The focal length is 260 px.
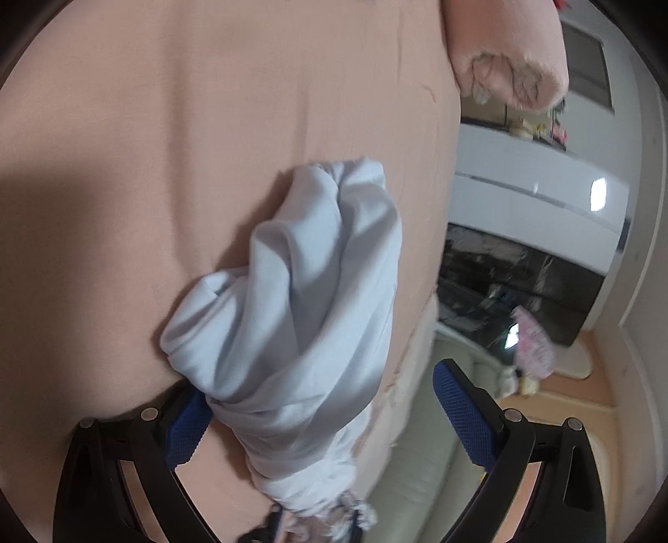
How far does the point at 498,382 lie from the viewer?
1.285m

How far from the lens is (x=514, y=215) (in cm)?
140.7

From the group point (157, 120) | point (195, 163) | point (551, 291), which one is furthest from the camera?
point (551, 291)

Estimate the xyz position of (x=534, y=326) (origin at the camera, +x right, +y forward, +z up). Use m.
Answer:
(1.623, 1.561, -0.302)

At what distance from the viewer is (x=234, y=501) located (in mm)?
165

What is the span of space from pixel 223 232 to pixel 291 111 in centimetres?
7.9

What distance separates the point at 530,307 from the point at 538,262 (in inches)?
15.74

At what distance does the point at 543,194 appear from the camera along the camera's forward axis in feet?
3.960

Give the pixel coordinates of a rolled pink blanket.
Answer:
[509, 54]

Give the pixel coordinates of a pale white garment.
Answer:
[301,292]

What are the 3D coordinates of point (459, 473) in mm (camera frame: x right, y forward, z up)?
(559, 792, -790)

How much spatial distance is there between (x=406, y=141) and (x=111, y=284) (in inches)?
14.34

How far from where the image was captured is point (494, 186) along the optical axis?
139.3 centimetres

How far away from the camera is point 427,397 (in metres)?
1.099

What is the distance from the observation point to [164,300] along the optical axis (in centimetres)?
9.2

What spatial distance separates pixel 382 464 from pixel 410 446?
147 millimetres

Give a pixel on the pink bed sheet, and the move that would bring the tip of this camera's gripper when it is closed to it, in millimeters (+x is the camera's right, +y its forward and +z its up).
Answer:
[166,125], offset (-60, -62, 95)

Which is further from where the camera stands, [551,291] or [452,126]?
[551,291]

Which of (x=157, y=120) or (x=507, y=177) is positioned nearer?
(x=157, y=120)

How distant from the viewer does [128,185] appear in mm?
66
